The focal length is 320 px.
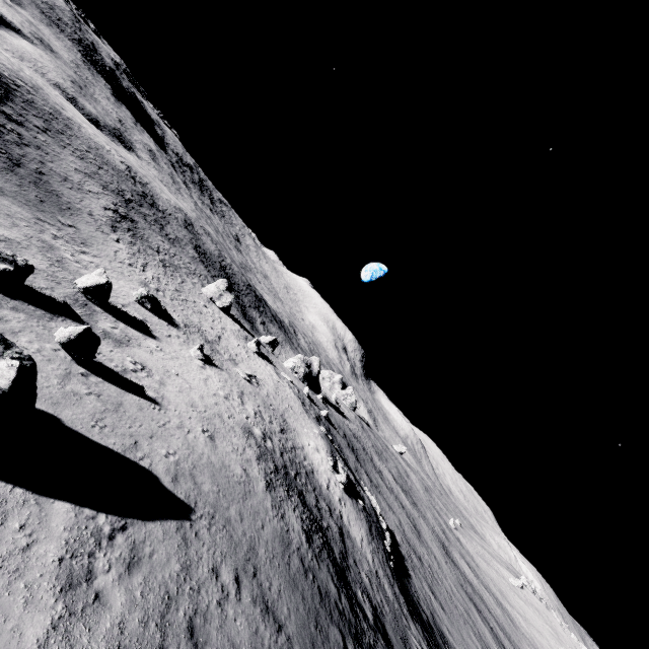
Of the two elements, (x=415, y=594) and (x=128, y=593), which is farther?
(x=415, y=594)

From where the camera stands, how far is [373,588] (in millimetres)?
22844

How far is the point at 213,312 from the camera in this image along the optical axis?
54.5m

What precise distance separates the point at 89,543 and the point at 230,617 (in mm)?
4815

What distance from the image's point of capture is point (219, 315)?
5609cm

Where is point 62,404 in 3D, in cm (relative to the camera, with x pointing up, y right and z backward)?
(-277, -912, -1129)

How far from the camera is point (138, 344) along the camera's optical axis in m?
22.8

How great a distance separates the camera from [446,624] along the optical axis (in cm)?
3997

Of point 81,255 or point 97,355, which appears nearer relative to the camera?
point 97,355

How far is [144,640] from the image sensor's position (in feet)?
24.2

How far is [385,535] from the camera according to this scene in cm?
3812

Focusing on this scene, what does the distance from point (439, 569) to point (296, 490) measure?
5358 centimetres

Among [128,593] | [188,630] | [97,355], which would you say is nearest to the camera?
[128,593]

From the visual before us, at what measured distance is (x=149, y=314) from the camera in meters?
31.2

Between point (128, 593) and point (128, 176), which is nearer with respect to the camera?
point (128, 593)

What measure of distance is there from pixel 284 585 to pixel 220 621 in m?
4.46

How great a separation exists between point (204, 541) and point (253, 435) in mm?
12487

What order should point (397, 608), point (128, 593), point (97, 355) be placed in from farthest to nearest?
point (397, 608), point (97, 355), point (128, 593)

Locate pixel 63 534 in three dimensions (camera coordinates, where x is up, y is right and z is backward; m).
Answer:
(-5.05, -6.26, -7.79)

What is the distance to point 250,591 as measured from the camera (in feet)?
37.0

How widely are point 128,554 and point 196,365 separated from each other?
21.1m

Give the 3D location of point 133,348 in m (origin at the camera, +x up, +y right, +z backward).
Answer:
(-1.57, -12.55, -21.31)

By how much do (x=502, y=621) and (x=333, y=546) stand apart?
91.1 metres
